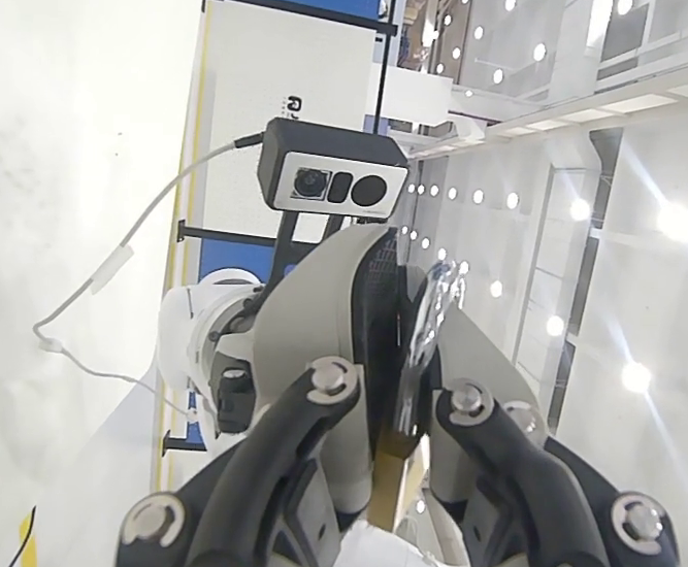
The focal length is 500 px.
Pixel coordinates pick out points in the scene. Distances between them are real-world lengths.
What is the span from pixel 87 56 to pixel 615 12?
5.890 m

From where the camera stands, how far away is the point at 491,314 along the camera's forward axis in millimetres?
6491

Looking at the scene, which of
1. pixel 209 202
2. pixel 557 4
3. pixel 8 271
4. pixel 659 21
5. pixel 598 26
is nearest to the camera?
pixel 8 271

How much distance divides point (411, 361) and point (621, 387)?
5.222 meters

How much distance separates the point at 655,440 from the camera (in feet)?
13.276

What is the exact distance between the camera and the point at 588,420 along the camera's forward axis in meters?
4.973

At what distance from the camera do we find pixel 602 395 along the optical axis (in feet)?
15.640

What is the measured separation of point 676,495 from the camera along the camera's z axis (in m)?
3.736

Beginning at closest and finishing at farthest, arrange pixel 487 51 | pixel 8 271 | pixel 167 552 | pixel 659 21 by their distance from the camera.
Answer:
pixel 167 552, pixel 8 271, pixel 659 21, pixel 487 51

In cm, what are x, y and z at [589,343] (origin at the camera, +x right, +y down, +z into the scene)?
(260.8, 64.7, 497.5)

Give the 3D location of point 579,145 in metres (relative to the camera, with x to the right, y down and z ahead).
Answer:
(2.636, -1.555, 5.245)

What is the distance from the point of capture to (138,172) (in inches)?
22.03

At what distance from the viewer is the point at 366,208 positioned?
24.7cm

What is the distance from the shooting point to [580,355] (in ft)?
16.724

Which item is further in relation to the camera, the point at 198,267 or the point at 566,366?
the point at 566,366

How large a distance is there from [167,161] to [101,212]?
0.197 m

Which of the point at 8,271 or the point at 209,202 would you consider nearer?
the point at 8,271

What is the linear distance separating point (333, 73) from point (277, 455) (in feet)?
7.927

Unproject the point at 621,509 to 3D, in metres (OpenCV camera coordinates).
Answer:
(0.047, 0.038, 0.077)

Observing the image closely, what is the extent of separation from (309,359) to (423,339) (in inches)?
1.09

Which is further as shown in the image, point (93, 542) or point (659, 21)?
point (659, 21)

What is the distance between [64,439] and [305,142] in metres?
0.394

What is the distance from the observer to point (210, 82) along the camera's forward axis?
7.590 ft
